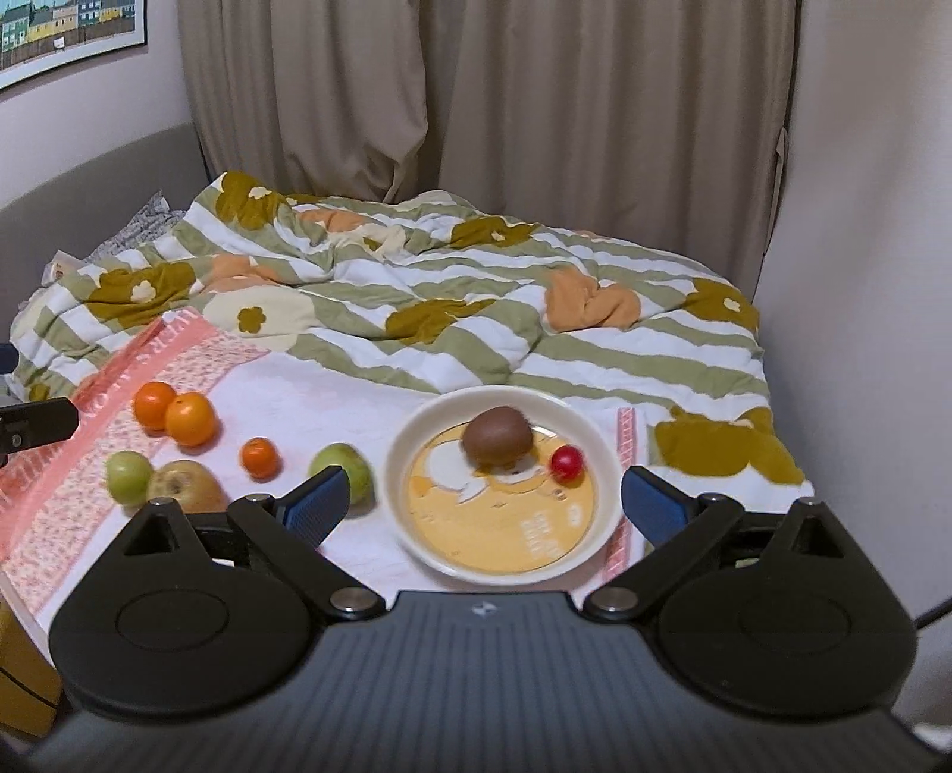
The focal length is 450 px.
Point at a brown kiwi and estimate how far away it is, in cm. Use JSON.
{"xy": [497, 443], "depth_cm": 37.2}
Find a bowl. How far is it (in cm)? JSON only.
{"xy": [411, 440], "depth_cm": 39.0}
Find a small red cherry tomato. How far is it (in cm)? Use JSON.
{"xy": [566, 462], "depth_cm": 36.7}
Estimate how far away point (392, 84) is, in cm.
114.3
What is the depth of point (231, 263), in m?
0.994
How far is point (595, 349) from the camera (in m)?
0.855
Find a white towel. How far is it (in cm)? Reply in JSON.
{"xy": [310, 405], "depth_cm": 44.7}
